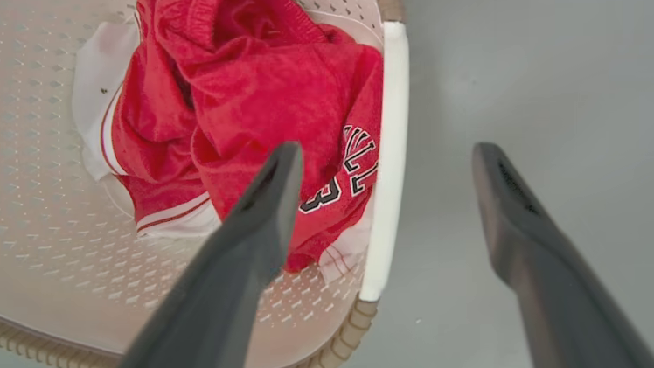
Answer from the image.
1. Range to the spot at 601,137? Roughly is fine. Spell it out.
Thirty centimetres
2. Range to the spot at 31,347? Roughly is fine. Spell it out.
Twenty-four centimetres
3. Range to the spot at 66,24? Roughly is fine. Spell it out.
Thirty-six centimetres
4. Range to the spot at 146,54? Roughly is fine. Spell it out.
Thirty-one centimetres
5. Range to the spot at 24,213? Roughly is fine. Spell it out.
Thirty-five centimetres
